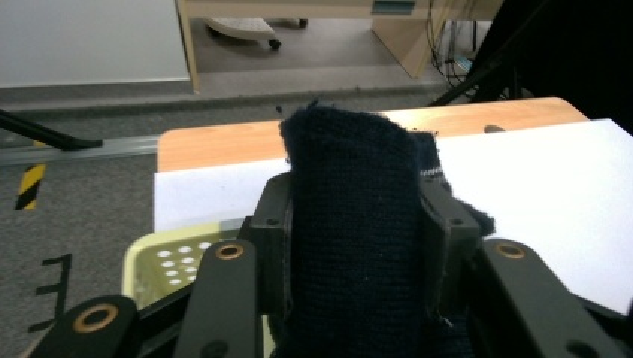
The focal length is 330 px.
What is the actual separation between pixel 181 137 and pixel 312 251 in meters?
0.420

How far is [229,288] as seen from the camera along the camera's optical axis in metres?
0.060

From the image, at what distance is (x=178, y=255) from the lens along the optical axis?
0.257 m

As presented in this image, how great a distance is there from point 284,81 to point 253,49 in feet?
1.017

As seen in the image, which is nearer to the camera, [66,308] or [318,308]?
[318,308]

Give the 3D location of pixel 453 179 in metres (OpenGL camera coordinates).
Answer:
(0.189, -0.001, -0.449)

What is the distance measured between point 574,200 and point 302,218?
0.525 m

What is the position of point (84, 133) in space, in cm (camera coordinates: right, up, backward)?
(-85.9, 16.9, -118.7)

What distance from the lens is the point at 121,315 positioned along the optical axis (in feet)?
0.183

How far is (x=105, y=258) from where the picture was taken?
913 mm

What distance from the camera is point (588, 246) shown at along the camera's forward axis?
0.407m

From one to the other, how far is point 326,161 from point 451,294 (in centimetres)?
4.5

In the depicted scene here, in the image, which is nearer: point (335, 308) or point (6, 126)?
point (335, 308)

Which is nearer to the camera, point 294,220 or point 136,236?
point 294,220

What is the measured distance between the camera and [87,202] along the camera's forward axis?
1015 mm

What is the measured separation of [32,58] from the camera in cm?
111.9

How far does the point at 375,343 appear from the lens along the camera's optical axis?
0.079m

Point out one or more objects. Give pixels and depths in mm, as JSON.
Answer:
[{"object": "sweater", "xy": [351, 224], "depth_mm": 81}]
